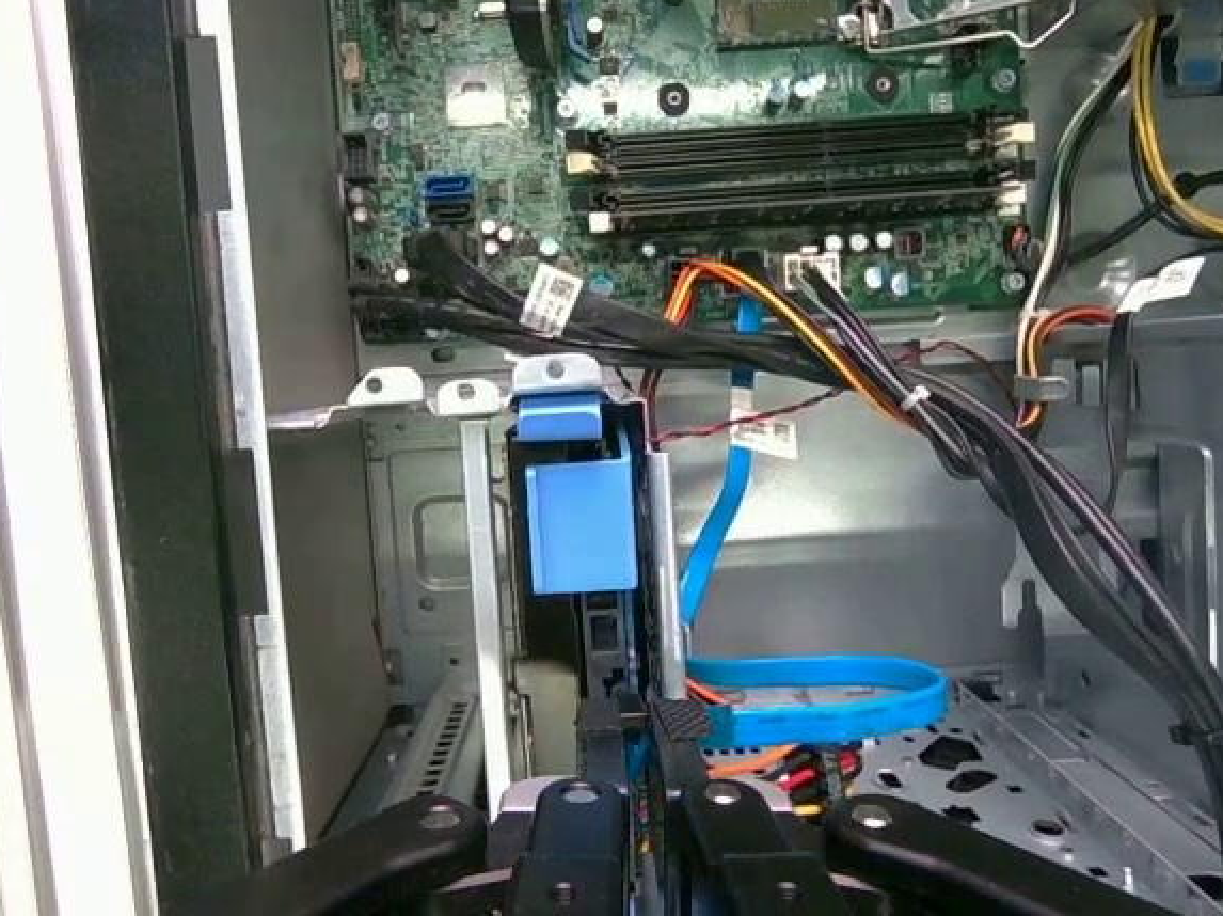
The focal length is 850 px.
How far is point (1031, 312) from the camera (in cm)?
29.4
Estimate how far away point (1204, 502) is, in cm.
22.5
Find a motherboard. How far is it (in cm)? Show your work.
Location: (602, 84)
Endpoints: (340, 101), (1021, 101)
Size in pixels = 1021 - 340 = 681 px
Actual size ~ 24.5 cm
Depth = focal length * actual size / size in pixels = 850 * 24.5 / 681 = 30.6 cm
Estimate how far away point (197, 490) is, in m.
0.154
